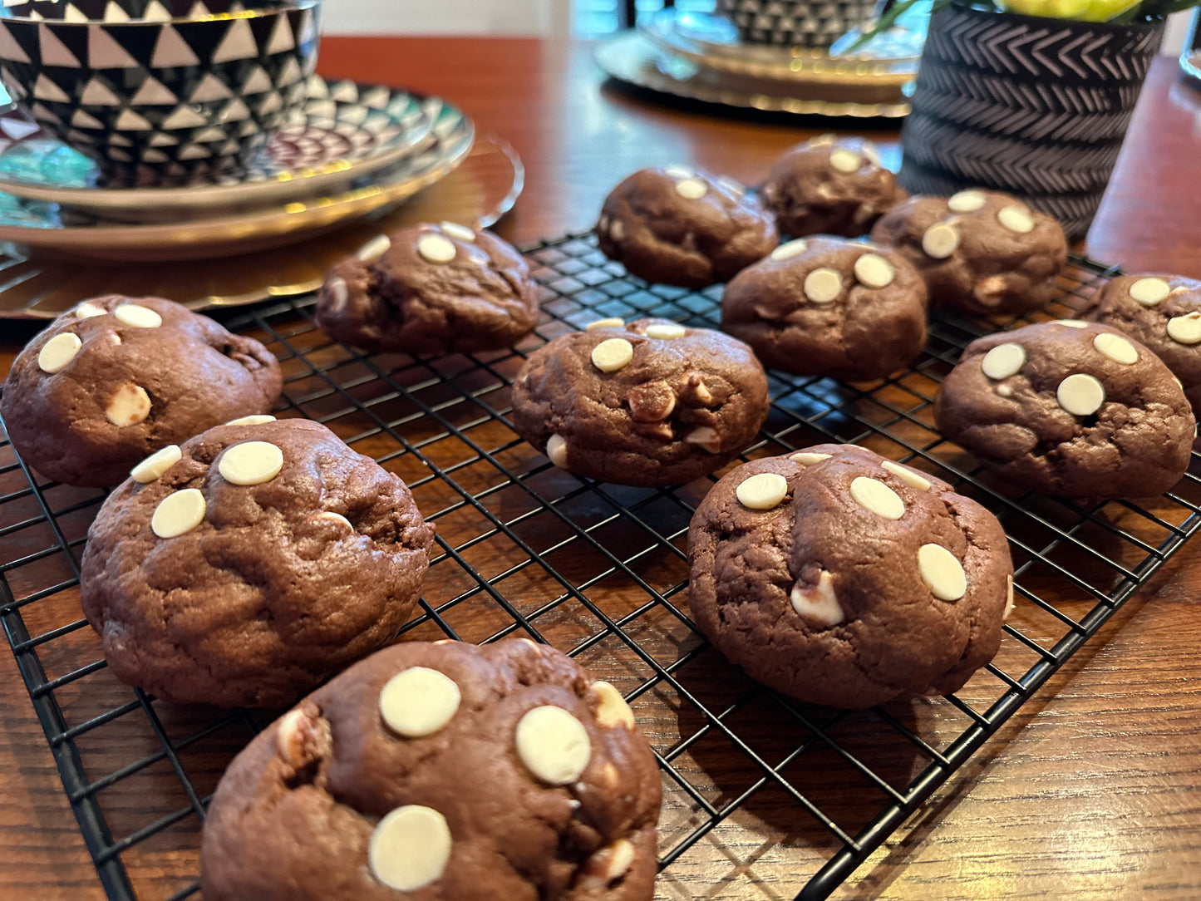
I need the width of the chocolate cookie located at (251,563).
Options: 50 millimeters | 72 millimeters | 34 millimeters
72 millimeters
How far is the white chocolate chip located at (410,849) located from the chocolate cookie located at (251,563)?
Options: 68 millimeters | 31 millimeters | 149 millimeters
68 millimeters
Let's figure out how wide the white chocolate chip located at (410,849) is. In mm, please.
15 millimeters
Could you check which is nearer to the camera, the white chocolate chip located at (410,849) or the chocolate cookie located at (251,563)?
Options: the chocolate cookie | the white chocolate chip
the white chocolate chip
